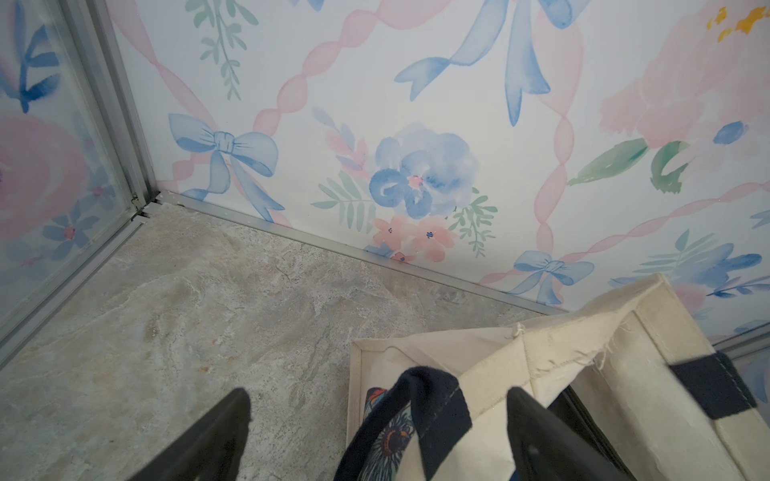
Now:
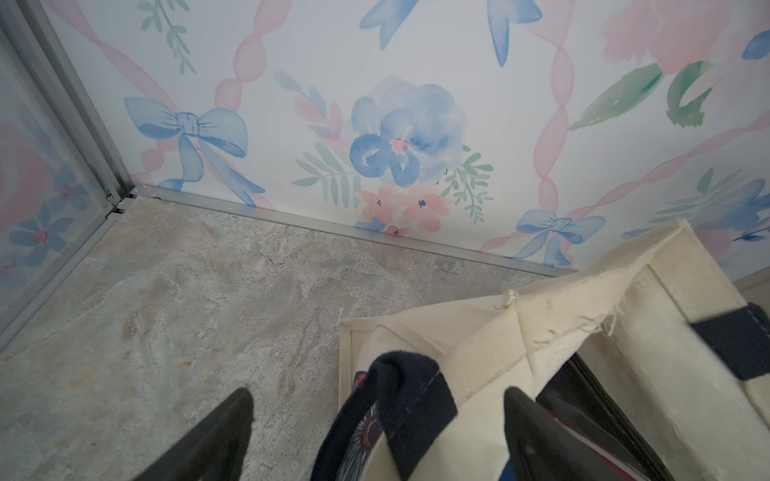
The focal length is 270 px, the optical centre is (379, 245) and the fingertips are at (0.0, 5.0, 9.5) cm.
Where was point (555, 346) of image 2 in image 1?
[554, 375]
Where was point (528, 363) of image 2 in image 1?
[531, 388]
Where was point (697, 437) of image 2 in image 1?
[675, 470]
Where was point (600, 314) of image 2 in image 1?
[592, 350]
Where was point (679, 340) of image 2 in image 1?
[659, 380]
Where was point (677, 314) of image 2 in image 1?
[658, 356]
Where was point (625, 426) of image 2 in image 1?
[612, 457]
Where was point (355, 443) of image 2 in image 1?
[376, 450]
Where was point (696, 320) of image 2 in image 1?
[674, 363]
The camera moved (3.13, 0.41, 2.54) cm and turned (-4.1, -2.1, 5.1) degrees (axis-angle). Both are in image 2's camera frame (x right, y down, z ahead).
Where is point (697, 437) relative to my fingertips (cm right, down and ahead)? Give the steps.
In image 1: (675, 470)
Lens distortion: small, but non-square pixels can throw off triangulation
Depth ≈ 17.7 cm
Right of the camera ≈ 21.0 cm
Down from the camera ≈ 11.8 cm
Offset = (right, down, depth) - fingertips = (21.0, 11.8, 17.7) - (0.0, 5.0, 9.5) = (21.0, 6.8, 8.2) cm
Between the fingers? no
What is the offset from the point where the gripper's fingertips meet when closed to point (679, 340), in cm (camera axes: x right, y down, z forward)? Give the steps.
In image 1: (659, 380)
Lens distortion: small
Corrected for the turn = (659, 380) rotated by (4.1, 2.1, -5.1) degrees = (682, 336)
Shift in y = 336 - 340 = -4 px, too small to triangulate
Depth ≈ 18.0 cm
Right of the camera ≈ 20.1 cm
Down from the camera ≈ 5.9 cm
Offset = (right, down, depth) - fingertips = (20.1, 5.9, 18.0) - (0.0, 5.0, 9.5) = (20.1, 0.9, 8.5) cm
Between the fingers? no
